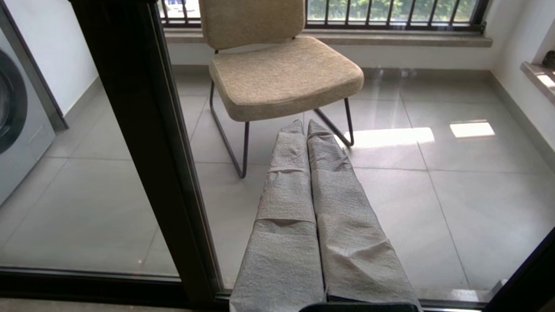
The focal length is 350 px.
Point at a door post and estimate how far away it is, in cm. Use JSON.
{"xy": [141, 132], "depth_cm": 63.0}
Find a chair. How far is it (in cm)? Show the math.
Position in the image: (275, 57)
Edges: (209, 71), (340, 53)
Size in pixels = sqrt((340 - 209)**2 + (71 - 53)**2) = 132 px
True size ~ 60.9 cm
Depth = focal length * true size / size in pixels = 350 * 60.9 / 132 = 161.5 cm
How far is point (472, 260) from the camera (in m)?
1.260
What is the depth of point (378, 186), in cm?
152.7
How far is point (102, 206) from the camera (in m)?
1.484
